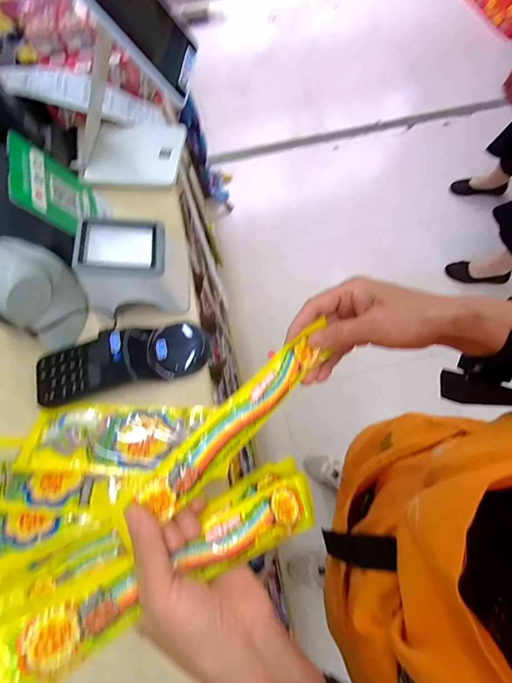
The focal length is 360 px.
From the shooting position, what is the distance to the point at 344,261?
1.823m

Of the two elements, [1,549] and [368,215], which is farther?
[368,215]

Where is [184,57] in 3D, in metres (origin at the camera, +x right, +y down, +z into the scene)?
(-0.096, -0.381, 0.484)

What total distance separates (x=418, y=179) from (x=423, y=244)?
0.999ft

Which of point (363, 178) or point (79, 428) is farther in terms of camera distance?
point (363, 178)

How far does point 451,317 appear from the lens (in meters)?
0.295

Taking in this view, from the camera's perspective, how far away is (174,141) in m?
0.609

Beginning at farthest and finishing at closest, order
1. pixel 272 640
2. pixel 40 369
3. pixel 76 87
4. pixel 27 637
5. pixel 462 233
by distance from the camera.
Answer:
pixel 462 233 > pixel 76 87 > pixel 40 369 > pixel 272 640 > pixel 27 637

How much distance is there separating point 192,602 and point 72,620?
6.9 cm

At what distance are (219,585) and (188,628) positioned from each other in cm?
3.1

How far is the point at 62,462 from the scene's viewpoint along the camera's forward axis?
403 mm

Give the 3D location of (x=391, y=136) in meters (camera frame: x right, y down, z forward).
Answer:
(0.660, -0.997, 1.752)

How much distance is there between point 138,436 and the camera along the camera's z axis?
431 millimetres

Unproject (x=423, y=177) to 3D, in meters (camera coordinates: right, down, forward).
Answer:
(0.783, -0.768, 1.687)

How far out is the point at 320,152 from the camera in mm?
1747

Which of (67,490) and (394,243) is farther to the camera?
(394,243)

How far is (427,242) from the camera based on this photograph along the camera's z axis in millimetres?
1712

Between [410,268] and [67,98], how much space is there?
5.196 ft

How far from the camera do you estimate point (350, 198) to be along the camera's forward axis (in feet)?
5.820

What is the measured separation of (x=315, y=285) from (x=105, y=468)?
1550 mm

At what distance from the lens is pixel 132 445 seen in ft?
1.390

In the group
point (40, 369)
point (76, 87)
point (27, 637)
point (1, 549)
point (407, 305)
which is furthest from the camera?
point (76, 87)

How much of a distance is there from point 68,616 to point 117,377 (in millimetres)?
298
